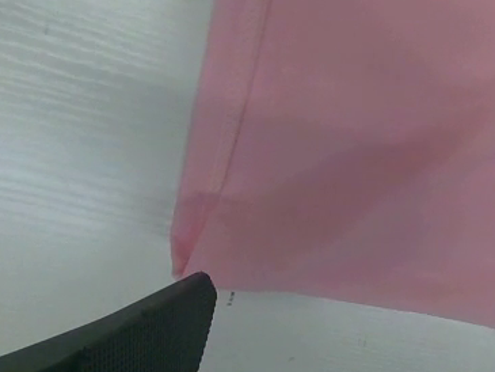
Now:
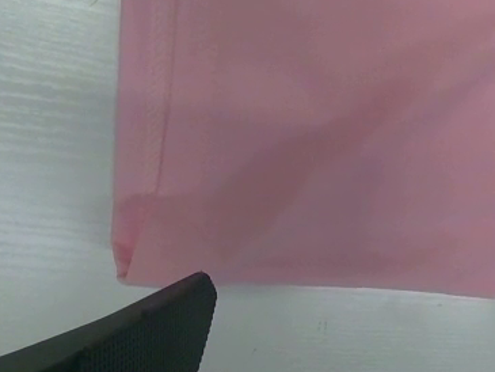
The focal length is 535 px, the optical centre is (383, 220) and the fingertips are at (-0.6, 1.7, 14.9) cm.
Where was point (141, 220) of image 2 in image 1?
[203, 218]
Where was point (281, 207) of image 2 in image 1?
[343, 221]
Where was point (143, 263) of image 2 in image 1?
[200, 262]
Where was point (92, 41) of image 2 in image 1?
[182, 36]
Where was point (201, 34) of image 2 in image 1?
[289, 38]
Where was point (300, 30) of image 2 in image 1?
[388, 44]
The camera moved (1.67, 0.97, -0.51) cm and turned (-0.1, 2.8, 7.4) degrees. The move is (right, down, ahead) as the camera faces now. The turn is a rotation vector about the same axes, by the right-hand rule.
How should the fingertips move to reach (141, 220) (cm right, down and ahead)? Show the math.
In image 1: (203, 218)
Lens distortion: small
Without the rotation = (203, 218) rotated by (0.1, -2.8, -7.4) degrees = (175, 242)
Disparity in x = 175 - 141 = 34 px
Pixels from centre = 175 - 383 = -208 px
Depth = (focal length · move right - pixels from centre · move ahead) / disparity = (535 · 1.67 - (-208) · (-0.51)) / 34 = (893.45 - 106.08) / 34 = 787.37 / 34 = 23.2 cm
Right of the camera = (x - centre x) · depth / focal length = (141 - 383) · 23.2 / 535 = -10.5 cm
Down from the camera = (y - centre y) · depth / focal length = (220 - 220) · 23.2 / 535 = 0.0 cm
Offset = (right, down, depth) - fingertips = (-10.5, 0.0, 23.2) - (-0.6, 1.7, 14.9) = (-9.9, -1.7, 8.3) cm
Would closing now pinch that exact spot? no
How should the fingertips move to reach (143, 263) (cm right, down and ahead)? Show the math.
In image 1: (200, 262)
Lens distortion: small
Without the rotation = (200, 262) rotated by (0.1, -2.8, -7.4) degrees = (177, 287)
Disparity in x = 177 - 143 = 34 px
Pixels from centre = 177 - 383 = -206 px
Depth = (focal length · move right - pixels from centre · move ahead) / disparity = (535 · 1.67 - (-206) · (-0.51)) / 34 = (893.45 - 105.06) / 34 = 788.39 / 34 = 23.2 cm
Right of the camera = (x - centre x) · depth / focal length = (143 - 383) · 23.2 / 535 = -10.4 cm
Down from the camera = (y - centre y) · depth / focal length = (263 - 220) · 23.2 / 535 = 1.9 cm
Offset = (right, down, depth) - fingertips = (-10.4, 1.9, 23.2) - (-0.6, 1.7, 14.9) = (-9.8, 0.2, 8.3) cm
Would closing now pinch that exact spot? no
